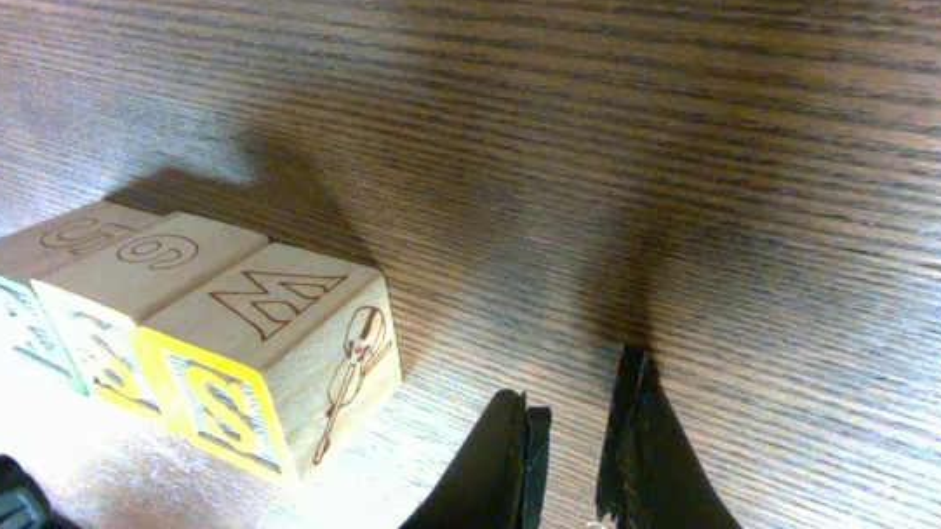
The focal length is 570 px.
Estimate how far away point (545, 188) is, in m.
0.087
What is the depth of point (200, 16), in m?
0.101
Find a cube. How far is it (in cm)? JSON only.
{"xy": [270, 354], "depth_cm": 8.9}
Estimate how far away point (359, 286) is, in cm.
10.5
